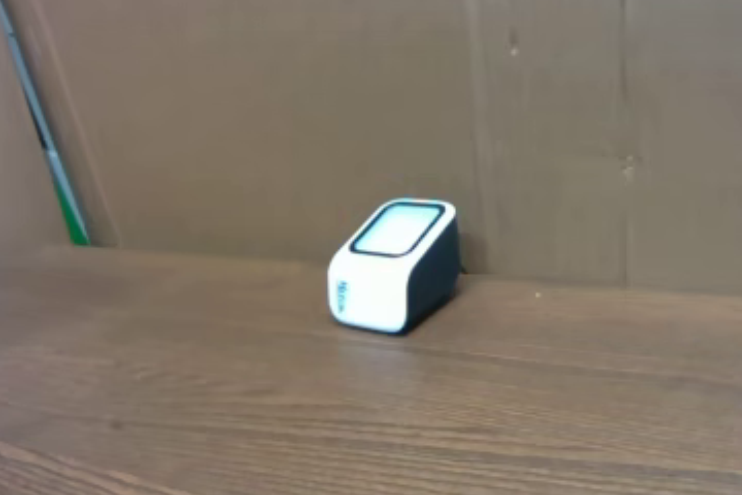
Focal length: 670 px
the small white scanner_width ... 5 inches.
the small white scanner distance from viewpoint ... 23 inches.
